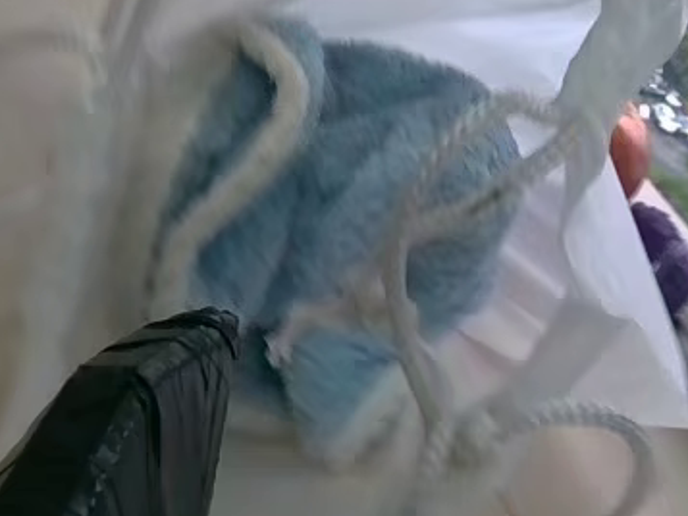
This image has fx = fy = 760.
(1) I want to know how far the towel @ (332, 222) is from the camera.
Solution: 194 mm
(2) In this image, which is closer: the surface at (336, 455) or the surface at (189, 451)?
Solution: The surface at (189, 451)
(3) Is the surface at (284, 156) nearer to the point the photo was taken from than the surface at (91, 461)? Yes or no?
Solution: No
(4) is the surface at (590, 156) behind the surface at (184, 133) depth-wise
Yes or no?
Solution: No
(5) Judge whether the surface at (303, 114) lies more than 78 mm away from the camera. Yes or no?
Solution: Yes
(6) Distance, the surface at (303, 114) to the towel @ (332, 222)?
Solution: 28 mm
